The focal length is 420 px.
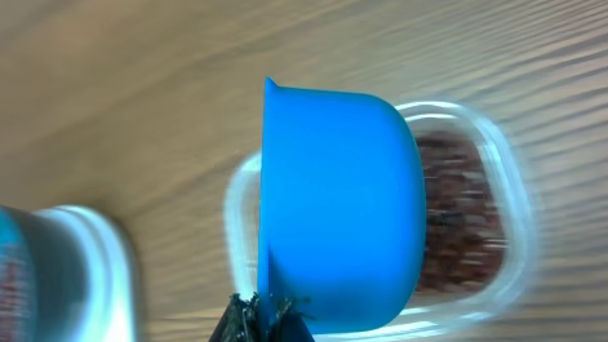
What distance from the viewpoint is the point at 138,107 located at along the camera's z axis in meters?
0.398

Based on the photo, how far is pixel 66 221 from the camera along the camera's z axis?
13.97 inches

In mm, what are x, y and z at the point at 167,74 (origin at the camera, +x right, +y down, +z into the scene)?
(-131, -92, 390)

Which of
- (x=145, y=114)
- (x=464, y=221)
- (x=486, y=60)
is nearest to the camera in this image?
(x=464, y=221)

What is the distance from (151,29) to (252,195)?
24.4 centimetres

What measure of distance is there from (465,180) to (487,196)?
0.014m

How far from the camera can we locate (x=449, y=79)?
29.1cm

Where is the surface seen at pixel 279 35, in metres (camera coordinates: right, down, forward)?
(-0.021, -0.113, 0.348)

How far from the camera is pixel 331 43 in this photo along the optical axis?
328 millimetres

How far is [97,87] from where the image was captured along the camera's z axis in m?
0.425

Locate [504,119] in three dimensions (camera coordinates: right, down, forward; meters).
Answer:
(0.126, -0.033, 0.275)

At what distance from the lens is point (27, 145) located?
45.7 centimetres

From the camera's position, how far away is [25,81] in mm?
476

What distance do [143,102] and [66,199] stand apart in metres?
0.136

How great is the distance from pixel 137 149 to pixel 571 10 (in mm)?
355

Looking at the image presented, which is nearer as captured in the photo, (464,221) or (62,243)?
(464,221)

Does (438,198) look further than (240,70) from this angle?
No

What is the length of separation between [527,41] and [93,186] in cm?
38.9

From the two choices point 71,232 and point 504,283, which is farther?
point 71,232

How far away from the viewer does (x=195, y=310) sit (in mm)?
341

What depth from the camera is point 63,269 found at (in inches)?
12.54

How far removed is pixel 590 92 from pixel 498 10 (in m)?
0.076

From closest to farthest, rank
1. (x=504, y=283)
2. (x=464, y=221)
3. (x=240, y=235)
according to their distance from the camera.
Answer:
(x=504, y=283)
(x=464, y=221)
(x=240, y=235)
